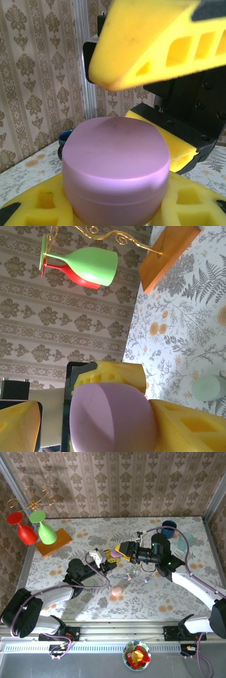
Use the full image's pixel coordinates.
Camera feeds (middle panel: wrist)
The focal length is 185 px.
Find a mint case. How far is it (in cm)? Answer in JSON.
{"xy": [208, 387], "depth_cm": 31.2}
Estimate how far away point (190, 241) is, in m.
0.441
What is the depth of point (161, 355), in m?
0.481
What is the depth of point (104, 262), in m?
0.410
